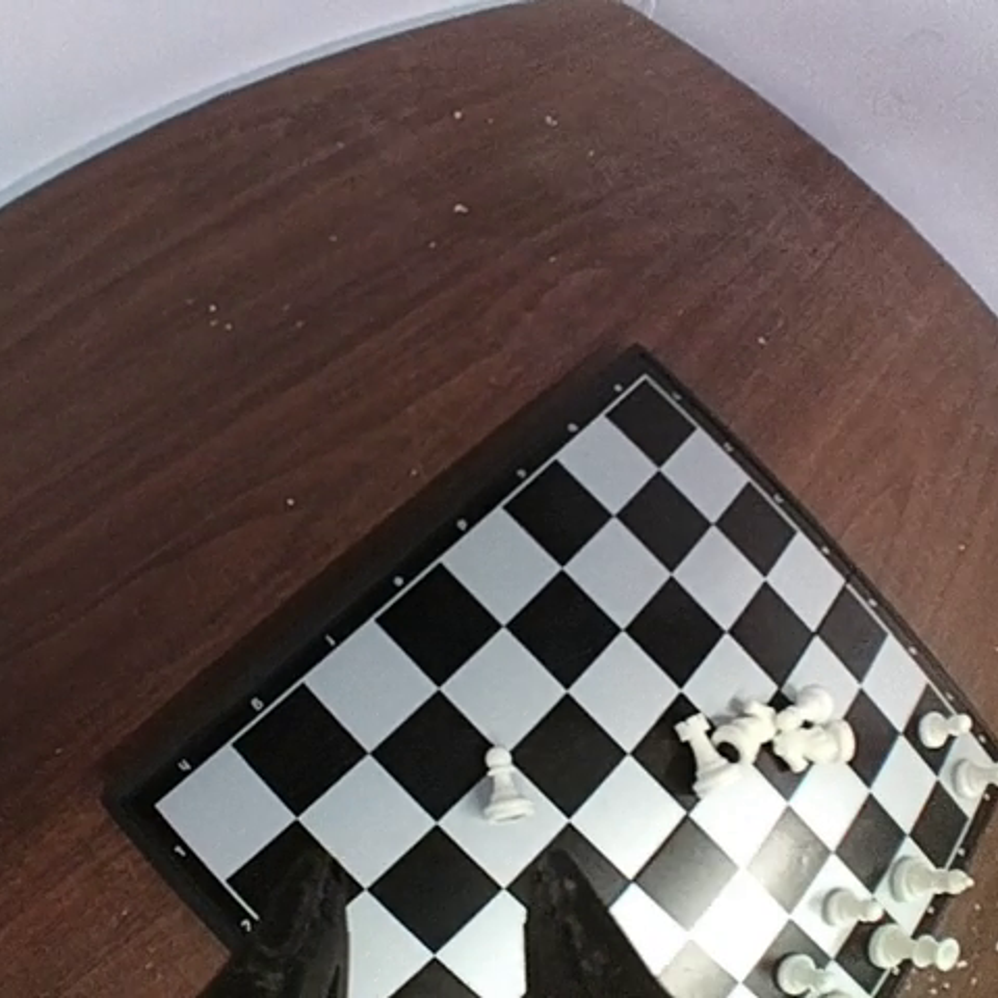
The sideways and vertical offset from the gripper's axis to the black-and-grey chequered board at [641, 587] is 8 centimetres right and 4 centimetres down.
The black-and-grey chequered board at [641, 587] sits 18 centimetres from the gripper's fingertips.
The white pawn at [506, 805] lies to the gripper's right.
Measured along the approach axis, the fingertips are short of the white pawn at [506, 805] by 9 centimetres.
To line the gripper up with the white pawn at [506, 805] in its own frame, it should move 2 centimetres right and 9 centimetres down.
